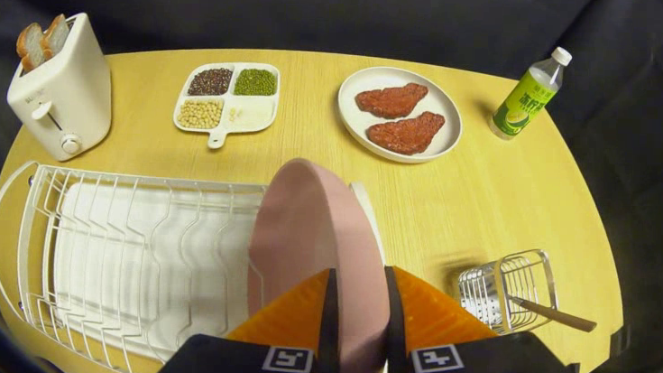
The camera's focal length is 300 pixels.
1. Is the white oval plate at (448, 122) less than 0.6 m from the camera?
yes
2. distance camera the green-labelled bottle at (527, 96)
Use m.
0.369 m
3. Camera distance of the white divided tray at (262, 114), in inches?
15.8 in
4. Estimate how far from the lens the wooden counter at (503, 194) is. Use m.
0.404 m
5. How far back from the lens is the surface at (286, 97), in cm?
44.1 cm
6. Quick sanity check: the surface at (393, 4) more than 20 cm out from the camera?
yes
